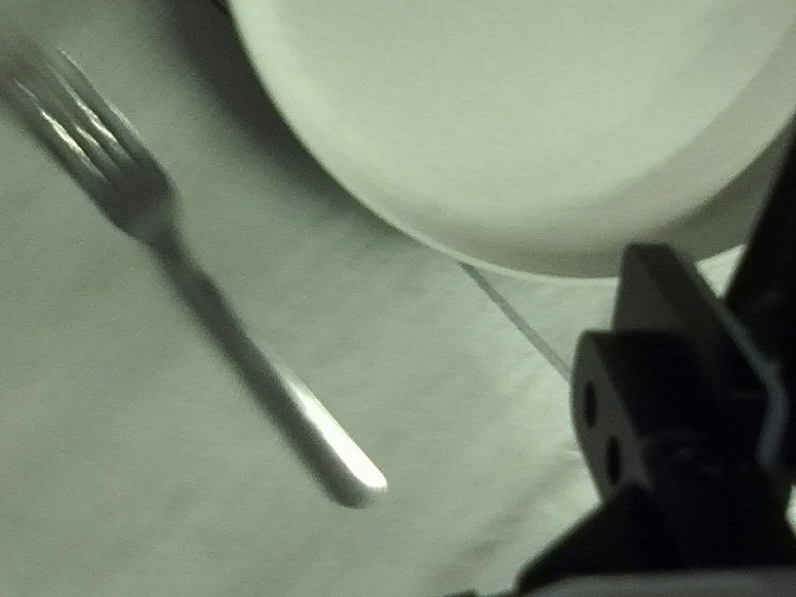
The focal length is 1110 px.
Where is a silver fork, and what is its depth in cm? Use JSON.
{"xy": [84, 130], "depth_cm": 35.3}
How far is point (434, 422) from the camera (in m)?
0.385
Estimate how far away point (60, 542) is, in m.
0.369
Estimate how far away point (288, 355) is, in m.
0.374
